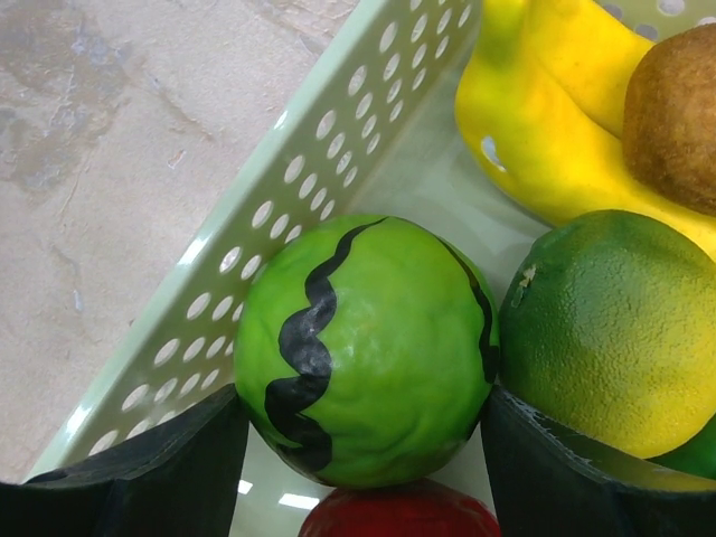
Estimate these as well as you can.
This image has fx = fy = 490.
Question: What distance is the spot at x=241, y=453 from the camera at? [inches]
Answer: 4.8 inches.

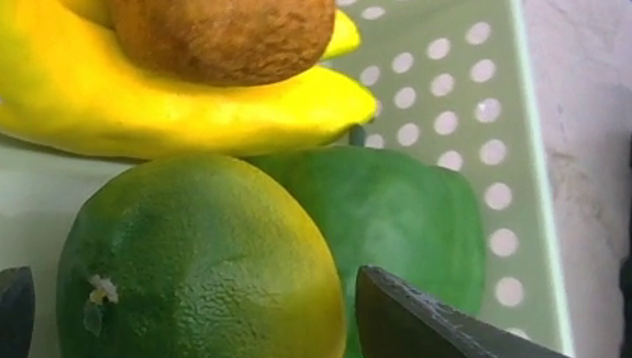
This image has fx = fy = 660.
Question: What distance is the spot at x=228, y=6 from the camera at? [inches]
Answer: 6.2 inches.

